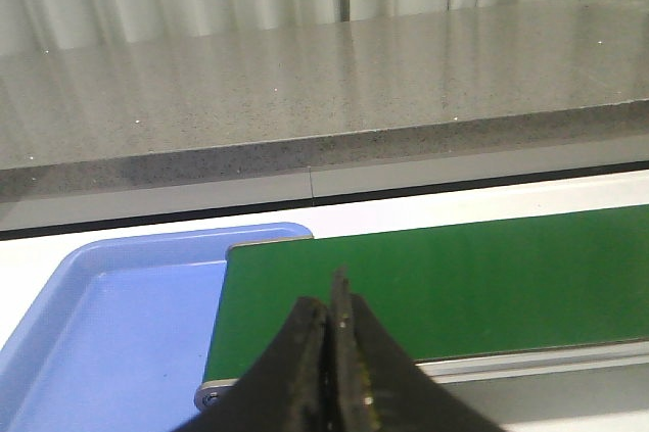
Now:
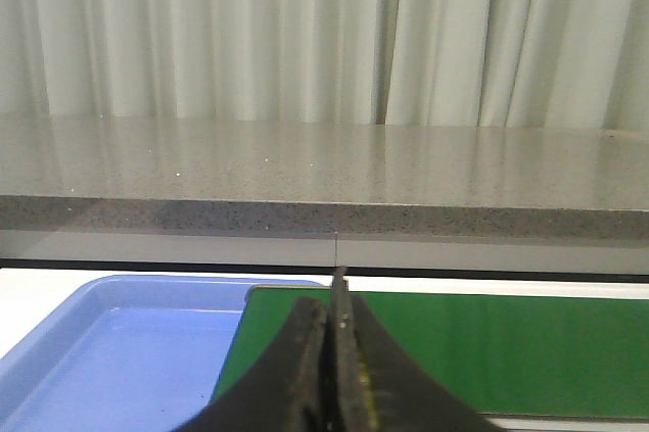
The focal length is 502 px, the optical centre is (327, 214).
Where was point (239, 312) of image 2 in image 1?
[223, 263]
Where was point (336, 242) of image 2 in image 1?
[310, 174]
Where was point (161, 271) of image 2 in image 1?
[141, 224]
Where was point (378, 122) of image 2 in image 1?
[343, 17]
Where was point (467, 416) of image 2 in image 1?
on the gripper
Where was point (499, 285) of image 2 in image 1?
[474, 196]
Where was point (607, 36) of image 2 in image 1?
out of view
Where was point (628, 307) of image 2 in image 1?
[593, 220]
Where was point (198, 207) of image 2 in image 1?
[164, 159]
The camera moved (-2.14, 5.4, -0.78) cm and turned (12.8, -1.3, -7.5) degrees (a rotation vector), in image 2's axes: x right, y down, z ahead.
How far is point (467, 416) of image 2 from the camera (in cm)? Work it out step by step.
Match in image 1: it moves with the camera, so can't triangulate
Estimated depth ~ 6.8 cm
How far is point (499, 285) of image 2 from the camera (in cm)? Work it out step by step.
Match in image 1: (474, 196)
Lens distortion: small
Without the rotation = (474, 196) rotated by (-12.8, 1.3, 7.5) degrees = (483, 330)
Shift in y = 330 - 285 = 45 px
Pixels from centre = 330 - 214 = 116 px
Depth = (focal length * move down - pixels from centre * move ahead) / shift = (502 * 5.4 - 116 * (-0.78)) / 45 = (2710.8 - (-90.48)) / 45 = 2801.28 / 45 = 62.3 cm
